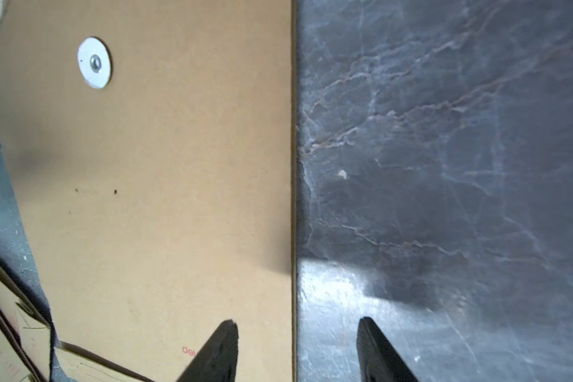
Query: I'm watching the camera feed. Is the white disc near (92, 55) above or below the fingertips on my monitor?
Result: In the image, the white disc near (92, 55) is above the fingertips.
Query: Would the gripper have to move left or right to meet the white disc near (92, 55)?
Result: Horizontally, the white disc near (92, 55) is offset from the gripper to the left.
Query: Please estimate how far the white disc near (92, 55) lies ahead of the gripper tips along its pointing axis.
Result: To be level with the white disc near (92, 55), the gripper must still advance 9.5 centimetres.
